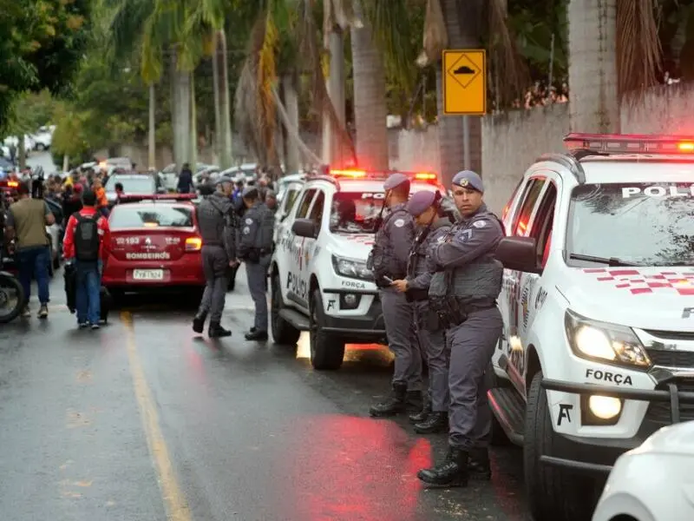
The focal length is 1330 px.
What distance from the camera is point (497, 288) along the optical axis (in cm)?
836

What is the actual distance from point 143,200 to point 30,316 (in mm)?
3005

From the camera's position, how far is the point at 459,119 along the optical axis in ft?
67.1

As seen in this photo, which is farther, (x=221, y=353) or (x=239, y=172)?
(x=239, y=172)

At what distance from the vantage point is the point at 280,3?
2775 centimetres

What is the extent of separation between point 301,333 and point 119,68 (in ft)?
126

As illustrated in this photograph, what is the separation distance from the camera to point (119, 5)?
50875 mm

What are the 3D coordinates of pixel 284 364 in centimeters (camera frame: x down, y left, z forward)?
(109, 66, 1404)

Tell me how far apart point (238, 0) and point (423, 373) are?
700 inches

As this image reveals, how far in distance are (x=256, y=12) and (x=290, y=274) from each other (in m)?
17.4

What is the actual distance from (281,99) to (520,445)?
46.4 m

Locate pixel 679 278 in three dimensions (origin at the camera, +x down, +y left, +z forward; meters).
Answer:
(0.10, -1.85, 7.41)

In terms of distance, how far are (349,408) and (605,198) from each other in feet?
12.2

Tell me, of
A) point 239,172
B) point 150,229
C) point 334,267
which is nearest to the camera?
point 334,267

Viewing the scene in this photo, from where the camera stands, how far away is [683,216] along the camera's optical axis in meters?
8.23

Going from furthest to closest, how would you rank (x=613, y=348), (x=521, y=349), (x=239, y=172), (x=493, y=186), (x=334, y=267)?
(x=239, y=172) > (x=493, y=186) > (x=334, y=267) > (x=521, y=349) > (x=613, y=348)

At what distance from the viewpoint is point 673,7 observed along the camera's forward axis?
72.4ft

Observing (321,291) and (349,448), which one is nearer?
(349,448)

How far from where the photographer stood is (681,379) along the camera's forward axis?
6.71 m

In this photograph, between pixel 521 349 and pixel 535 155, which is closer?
pixel 521 349

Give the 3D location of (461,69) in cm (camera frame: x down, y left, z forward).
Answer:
(-224, -135, 1566)

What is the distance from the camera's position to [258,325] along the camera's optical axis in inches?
634

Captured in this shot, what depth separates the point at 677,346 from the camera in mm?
6738
